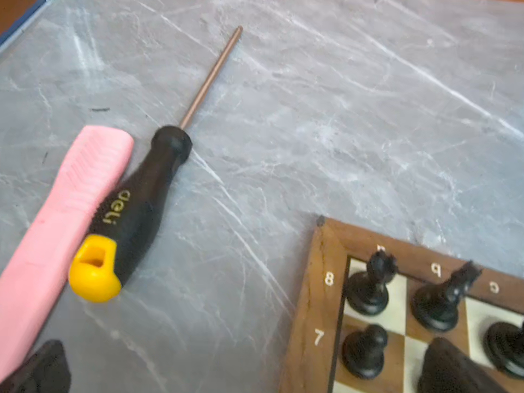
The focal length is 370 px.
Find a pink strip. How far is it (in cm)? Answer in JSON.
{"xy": [29, 285], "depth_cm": 16.2}
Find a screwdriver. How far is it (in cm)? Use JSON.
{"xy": [124, 227], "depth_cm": 16.5}
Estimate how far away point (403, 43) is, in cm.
33.4
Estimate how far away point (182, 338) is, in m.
0.162
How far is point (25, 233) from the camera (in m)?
0.192
